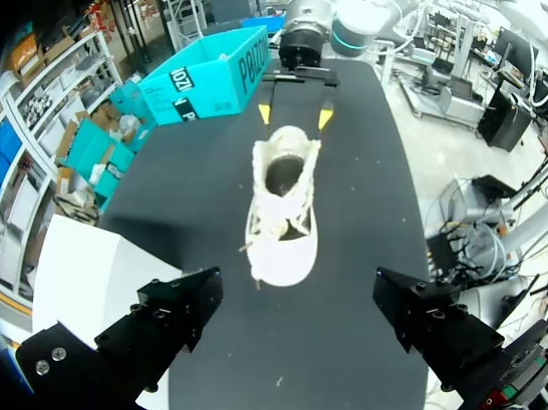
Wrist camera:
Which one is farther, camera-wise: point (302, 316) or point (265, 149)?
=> point (265, 149)
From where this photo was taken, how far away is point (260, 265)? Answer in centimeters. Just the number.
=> 24.6
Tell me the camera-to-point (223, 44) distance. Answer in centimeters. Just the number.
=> 64.5
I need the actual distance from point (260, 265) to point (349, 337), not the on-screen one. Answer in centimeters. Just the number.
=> 15.0
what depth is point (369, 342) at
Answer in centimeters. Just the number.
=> 21.2
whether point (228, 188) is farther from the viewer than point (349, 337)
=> yes
